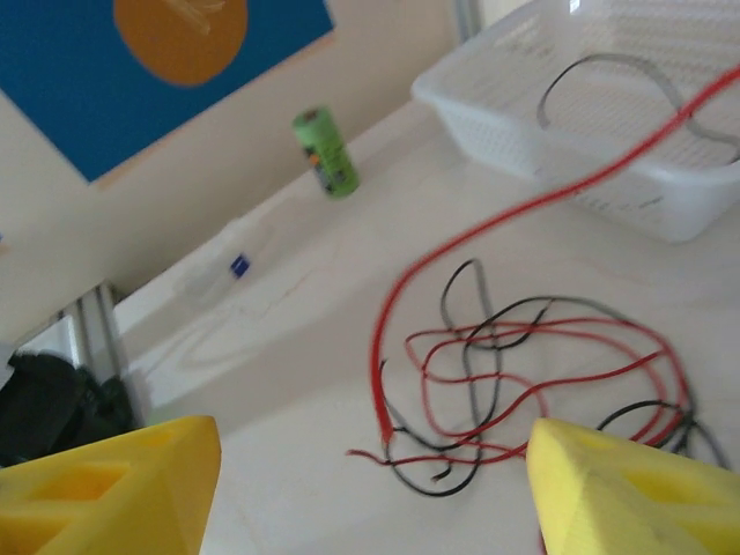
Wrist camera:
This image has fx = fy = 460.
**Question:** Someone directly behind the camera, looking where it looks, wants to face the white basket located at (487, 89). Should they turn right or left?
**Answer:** Right

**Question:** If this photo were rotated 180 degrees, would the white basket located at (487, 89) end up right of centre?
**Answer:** No

